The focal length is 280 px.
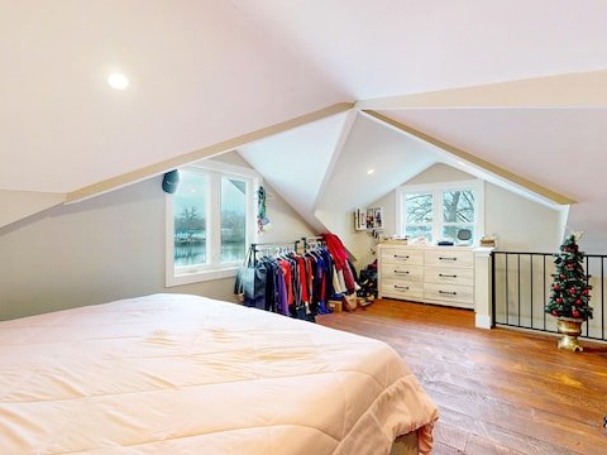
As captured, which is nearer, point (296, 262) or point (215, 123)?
point (215, 123)

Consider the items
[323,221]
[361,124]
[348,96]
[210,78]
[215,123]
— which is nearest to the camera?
[210,78]

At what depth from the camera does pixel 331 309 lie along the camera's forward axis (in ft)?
13.3

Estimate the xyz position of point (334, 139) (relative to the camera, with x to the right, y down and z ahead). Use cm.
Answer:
(31, -87, 281)

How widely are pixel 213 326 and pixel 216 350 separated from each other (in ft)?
0.93

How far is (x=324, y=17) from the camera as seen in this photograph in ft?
4.30

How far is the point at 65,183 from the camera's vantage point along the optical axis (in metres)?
1.70

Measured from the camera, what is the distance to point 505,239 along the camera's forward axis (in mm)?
4157

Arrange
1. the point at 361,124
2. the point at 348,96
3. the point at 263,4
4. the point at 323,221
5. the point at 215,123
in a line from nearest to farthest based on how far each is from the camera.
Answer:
the point at 263,4 < the point at 215,123 < the point at 348,96 < the point at 361,124 < the point at 323,221

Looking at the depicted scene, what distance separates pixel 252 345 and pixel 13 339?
41.9 inches

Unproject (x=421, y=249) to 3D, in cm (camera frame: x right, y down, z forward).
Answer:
(183, 34, 439)

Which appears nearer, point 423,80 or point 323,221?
point 423,80

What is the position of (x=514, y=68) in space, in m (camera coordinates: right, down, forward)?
(1.06, -0.80, 1.43)

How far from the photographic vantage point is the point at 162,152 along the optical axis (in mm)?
1865

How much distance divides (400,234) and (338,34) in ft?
13.5

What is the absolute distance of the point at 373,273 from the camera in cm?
487

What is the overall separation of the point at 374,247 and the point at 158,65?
4535 mm

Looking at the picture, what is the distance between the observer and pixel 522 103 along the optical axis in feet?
5.07

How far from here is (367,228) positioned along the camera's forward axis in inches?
204

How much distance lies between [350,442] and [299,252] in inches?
130

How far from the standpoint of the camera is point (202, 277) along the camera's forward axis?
293 cm

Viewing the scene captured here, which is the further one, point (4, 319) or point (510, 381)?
point (510, 381)

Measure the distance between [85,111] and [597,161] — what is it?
10.4ft
